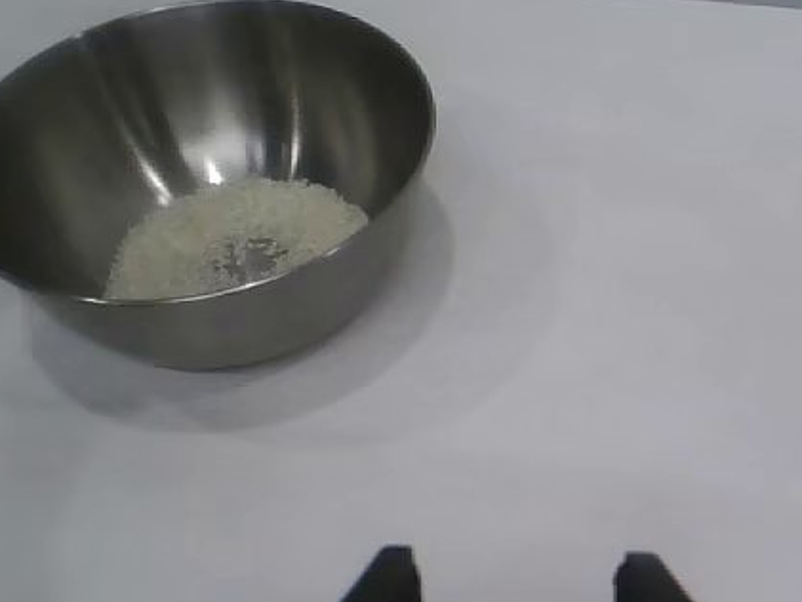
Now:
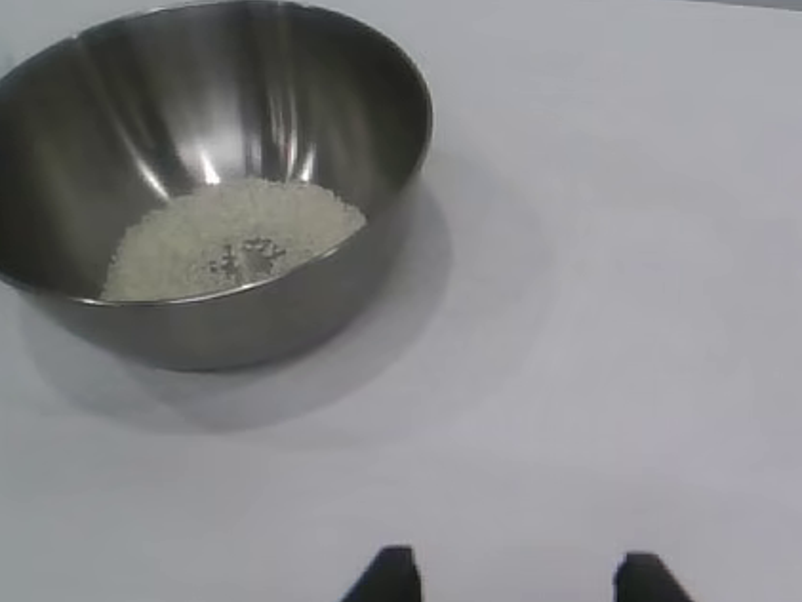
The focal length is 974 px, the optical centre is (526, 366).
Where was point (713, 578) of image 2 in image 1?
[714, 578]
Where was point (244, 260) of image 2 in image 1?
[247, 258]
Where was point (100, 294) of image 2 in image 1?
[102, 293]
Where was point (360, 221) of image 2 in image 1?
[363, 220]
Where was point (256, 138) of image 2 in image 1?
[259, 137]
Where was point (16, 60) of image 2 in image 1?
[21, 59]
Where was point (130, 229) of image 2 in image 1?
[132, 228]
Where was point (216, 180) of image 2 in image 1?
[219, 179]
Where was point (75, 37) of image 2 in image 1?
[78, 36]
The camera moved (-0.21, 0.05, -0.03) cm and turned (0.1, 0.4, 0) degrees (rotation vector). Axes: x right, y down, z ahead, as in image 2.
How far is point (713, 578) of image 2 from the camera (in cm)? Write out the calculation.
Match in image 1: (714, 578)
Lens distortion: small
Without the rotation = (714, 578) rotated by (-0.1, -0.4, 0) degrees = (707, 579)
Shift in x = 707 − 713 = -6 px, too small to triangulate
Depth ≈ 36.3 cm
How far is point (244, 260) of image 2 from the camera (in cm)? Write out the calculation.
Match in image 1: (247, 258)
Lens distortion: small
Without the rotation = (247, 258) rotated by (-0.1, -0.4, 0) degrees = (240, 260)
Shift in x = 240 − 244 = -4 px, too small to triangulate
Depth ≈ 47.9 cm
